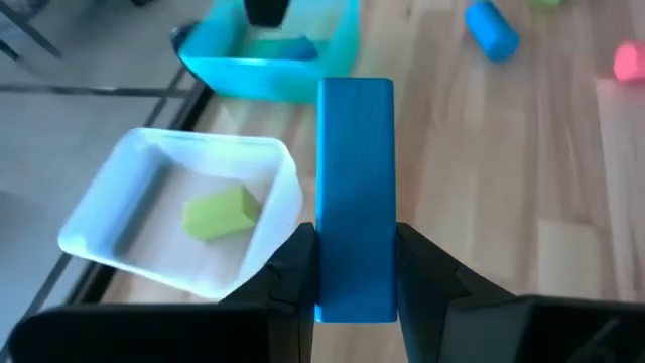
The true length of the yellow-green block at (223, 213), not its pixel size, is 69mm.
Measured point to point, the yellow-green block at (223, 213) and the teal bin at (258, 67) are 152mm apart.
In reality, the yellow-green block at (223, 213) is 39mm wide.
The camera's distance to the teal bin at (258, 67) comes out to 331mm.
